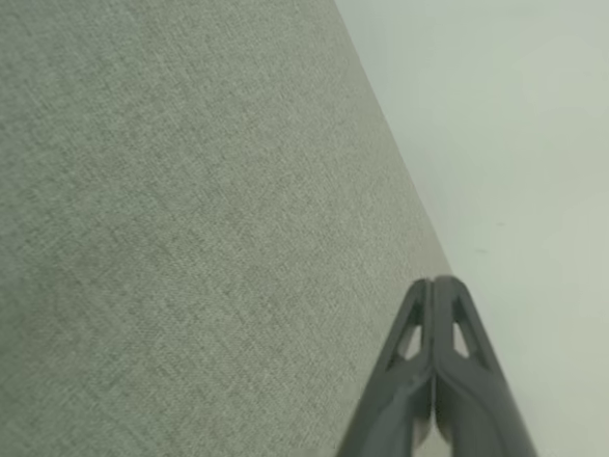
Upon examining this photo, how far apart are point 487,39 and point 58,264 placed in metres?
0.46

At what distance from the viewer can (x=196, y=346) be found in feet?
0.70

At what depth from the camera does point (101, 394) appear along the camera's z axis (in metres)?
0.18

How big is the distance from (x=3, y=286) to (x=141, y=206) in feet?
0.20

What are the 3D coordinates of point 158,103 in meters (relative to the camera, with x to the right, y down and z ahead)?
(-0.058, -0.051, 0.237)

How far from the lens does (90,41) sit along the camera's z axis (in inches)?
8.58

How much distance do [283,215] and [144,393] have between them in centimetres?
12.9

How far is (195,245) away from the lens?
0.23 meters

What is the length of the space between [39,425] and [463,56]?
0.49 metres

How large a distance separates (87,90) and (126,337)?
90 millimetres

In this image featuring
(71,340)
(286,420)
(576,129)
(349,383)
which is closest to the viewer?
(71,340)

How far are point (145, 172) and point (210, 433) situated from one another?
0.10 m

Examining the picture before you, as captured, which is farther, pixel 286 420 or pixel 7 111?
pixel 286 420

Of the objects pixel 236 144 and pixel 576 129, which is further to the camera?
pixel 576 129

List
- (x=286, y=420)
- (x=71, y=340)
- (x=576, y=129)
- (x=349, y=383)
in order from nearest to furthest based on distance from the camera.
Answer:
1. (x=71, y=340)
2. (x=286, y=420)
3. (x=349, y=383)
4. (x=576, y=129)

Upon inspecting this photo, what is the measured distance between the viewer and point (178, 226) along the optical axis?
227mm

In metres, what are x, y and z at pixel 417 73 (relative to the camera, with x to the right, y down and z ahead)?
(0.120, -0.164, 0.539)

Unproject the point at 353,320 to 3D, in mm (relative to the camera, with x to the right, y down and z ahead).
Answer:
(32, 59, 326)

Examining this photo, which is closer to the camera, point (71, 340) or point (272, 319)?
point (71, 340)

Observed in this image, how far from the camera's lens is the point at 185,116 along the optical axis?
24.8 centimetres

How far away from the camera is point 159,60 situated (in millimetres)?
246

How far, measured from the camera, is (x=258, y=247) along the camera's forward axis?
26.7cm

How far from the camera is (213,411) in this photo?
0.685 ft
